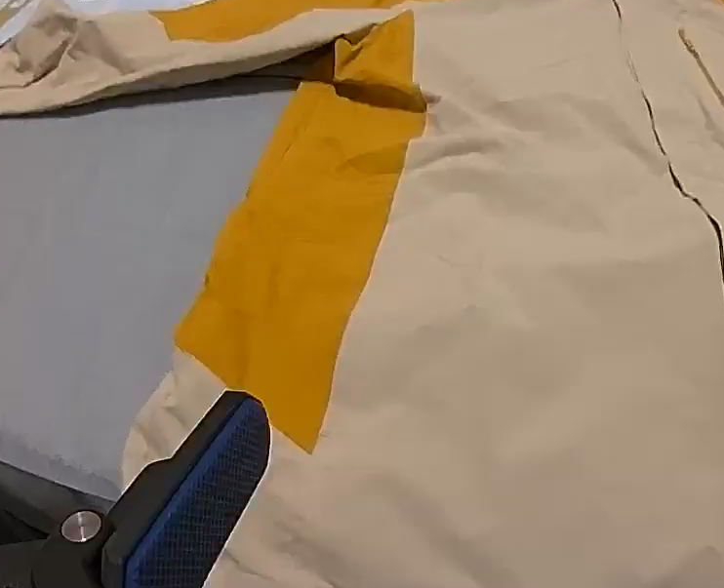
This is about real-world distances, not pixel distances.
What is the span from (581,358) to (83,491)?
0.891 ft

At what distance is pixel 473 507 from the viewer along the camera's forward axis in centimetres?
24.9

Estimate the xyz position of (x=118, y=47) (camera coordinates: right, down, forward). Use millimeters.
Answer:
(-251, -224, 519)

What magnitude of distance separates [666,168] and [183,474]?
1.289ft

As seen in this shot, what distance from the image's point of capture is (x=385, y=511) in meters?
0.254

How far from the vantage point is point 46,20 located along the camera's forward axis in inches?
21.00

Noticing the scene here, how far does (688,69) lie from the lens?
458mm

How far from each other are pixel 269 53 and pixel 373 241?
0.745ft

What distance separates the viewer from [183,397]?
283 mm

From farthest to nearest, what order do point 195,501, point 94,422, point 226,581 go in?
point 94,422 → point 226,581 → point 195,501

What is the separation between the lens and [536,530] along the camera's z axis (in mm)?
239

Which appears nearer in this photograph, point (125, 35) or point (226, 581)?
point (226, 581)

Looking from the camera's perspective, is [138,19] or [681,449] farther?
[138,19]

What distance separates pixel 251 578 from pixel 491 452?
0.125 metres

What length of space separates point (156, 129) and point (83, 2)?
39.2 cm

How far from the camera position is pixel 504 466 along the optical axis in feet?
0.846

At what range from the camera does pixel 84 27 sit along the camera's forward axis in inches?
20.36

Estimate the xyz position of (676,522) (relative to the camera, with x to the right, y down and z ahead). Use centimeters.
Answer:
(13.3, 10.7, 22.8)

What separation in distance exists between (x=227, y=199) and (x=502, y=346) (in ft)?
0.723

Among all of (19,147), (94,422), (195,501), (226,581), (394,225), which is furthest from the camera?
(19,147)

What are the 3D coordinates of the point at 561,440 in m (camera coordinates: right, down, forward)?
(0.089, 0.069, 0.261)

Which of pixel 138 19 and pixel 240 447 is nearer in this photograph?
pixel 240 447

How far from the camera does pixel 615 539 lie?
23.0 centimetres
